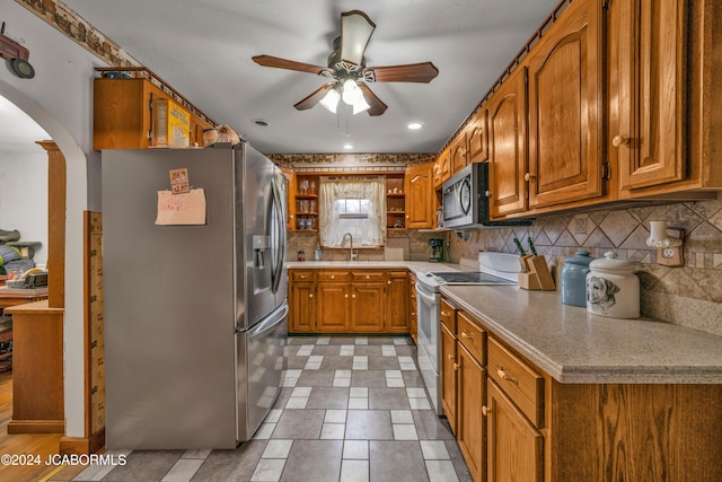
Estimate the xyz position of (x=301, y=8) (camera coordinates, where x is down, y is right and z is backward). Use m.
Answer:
(-1.25, -0.32, -1.62)

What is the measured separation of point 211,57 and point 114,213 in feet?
3.96

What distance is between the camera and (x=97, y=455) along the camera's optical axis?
5.61 feet

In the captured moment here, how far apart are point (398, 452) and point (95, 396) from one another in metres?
1.79

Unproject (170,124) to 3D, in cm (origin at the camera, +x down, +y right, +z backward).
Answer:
(-73, -119, -189)

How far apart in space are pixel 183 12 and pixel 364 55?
108 centimetres

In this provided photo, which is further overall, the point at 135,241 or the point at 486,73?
the point at 486,73

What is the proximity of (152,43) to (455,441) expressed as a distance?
309 cm

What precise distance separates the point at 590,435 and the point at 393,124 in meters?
3.02

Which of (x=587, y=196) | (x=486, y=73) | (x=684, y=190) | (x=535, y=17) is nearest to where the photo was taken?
(x=684, y=190)

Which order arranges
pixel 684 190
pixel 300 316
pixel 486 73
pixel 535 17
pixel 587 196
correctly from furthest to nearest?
pixel 300 316
pixel 486 73
pixel 535 17
pixel 587 196
pixel 684 190

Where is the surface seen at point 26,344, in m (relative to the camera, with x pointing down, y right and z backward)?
(0.64, -2.06, -1.86)

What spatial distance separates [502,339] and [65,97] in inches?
95.9

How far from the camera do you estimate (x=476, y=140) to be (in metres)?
2.23

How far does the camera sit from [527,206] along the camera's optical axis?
1552 mm

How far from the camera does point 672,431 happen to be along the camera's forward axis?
81 cm

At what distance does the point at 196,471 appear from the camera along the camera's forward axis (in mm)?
1589

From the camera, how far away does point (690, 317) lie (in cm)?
105

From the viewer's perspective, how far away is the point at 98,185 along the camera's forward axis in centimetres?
179

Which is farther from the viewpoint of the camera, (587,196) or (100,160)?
(100,160)

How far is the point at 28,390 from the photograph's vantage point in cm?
189

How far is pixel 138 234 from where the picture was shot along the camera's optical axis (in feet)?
5.63

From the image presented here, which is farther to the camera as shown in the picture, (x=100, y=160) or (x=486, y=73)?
(x=486, y=73)
